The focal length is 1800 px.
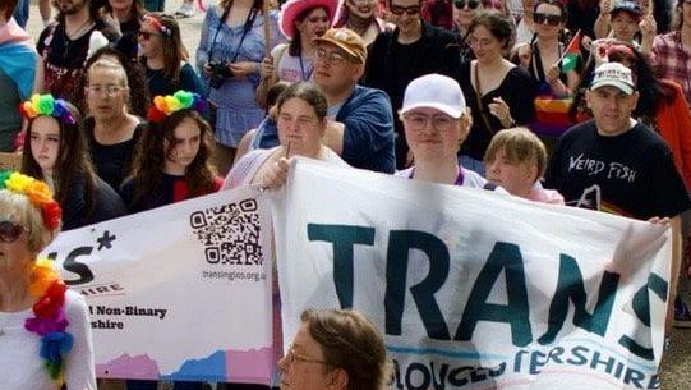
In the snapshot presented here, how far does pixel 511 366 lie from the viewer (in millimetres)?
5642

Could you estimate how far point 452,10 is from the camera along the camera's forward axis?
12.4 m

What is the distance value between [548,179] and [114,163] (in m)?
1.89

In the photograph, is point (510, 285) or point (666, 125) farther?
point (666, 125)

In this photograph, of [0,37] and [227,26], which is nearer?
[0,37]

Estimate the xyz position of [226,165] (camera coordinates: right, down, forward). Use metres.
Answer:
(-0.62, -0.15, 9.46)

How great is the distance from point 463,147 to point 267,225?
284 cm

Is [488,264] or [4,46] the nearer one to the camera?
[488,264]

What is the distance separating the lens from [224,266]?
624 cm

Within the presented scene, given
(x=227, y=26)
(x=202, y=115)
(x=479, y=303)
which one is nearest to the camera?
(x=479, y=303)

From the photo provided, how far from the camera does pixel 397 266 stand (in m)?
5.72

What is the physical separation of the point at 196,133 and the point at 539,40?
3325mm

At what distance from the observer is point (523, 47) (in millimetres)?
9862

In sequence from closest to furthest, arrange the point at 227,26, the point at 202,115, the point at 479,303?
the point at 479,303 → the point at 202,115 → the point at 227,26

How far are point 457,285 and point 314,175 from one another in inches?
26.3

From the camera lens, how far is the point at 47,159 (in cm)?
663

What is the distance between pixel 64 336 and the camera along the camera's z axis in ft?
16.2

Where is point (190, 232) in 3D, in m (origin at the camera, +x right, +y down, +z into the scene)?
(-0.54, 0.13, 6.26)

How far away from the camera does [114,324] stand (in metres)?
6.25

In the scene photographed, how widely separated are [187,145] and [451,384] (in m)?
1.76

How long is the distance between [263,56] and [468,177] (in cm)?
361

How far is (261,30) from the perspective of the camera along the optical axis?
32.9ft

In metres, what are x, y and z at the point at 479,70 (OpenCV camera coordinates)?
(0.67, -0.61, 8.93)
